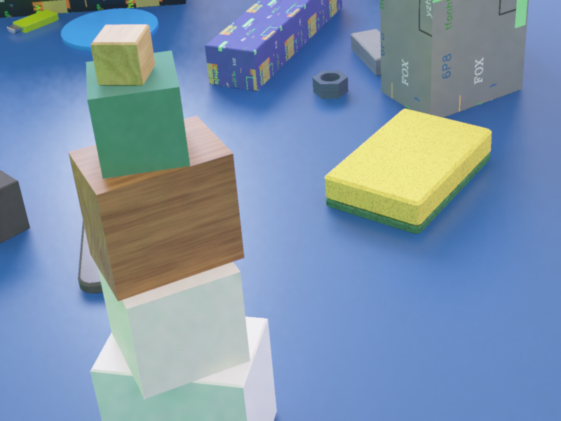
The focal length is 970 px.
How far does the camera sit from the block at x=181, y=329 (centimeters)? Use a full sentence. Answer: From where the picture was taken, the block at x=181, y=329 is about 42.5 cm away.
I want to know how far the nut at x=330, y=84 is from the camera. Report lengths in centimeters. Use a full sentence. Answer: The distance from the camera to the nut at x=330, y=84 is 80.1 cm.
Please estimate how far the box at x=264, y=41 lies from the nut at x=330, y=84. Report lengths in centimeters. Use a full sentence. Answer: A straight line from the box at x=264, y=41 to the nut at x=330, y=84 would be 7.1 cm long.
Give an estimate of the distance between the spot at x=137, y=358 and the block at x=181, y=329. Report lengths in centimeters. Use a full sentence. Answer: The direct distance between the spot at x=137, y=358 and the block at x=181, y=329 works out to 2.3 cm.
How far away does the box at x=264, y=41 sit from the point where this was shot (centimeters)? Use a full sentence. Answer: Seen from the camera, the box at x=264, y=41 lies at a depth of 82.4 cm.
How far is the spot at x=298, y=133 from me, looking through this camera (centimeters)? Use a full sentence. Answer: The scene depth at the spot at x=298, y=133 is 76.3 cm.
